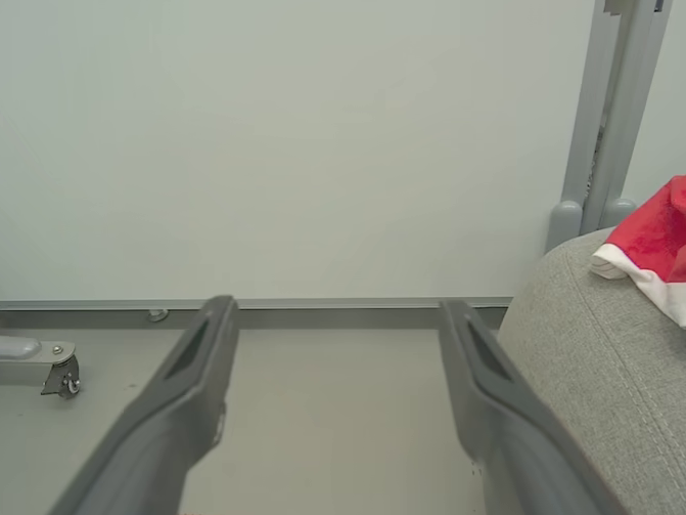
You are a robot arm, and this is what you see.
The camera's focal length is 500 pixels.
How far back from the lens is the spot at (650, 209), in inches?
about 14.3 inches
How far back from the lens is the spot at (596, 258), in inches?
about 14.2 inches
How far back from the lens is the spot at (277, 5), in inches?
about 24.0 inches
